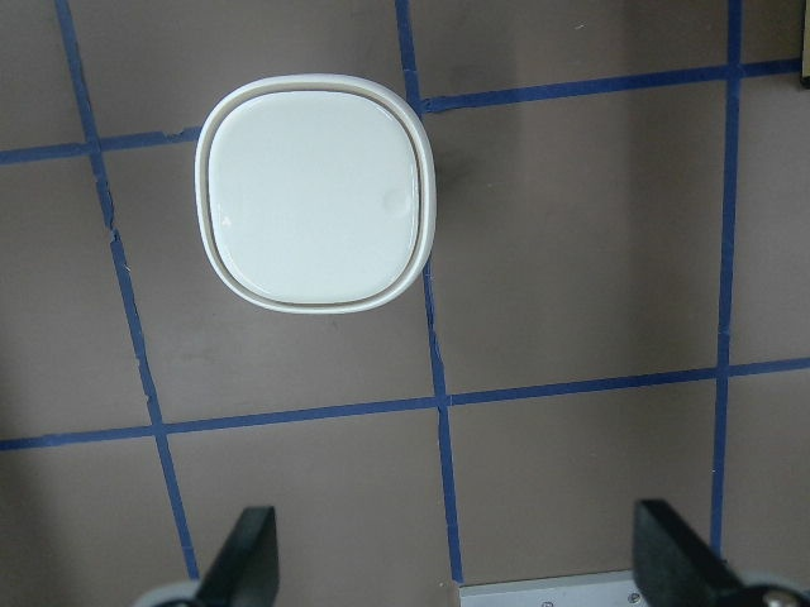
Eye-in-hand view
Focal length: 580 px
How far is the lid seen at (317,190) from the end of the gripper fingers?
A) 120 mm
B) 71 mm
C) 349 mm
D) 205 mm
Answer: D) 205 mm
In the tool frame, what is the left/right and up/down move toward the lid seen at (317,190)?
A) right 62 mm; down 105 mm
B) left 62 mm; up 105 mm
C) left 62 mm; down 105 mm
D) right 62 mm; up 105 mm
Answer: B) left 62 mm; up 105 mm
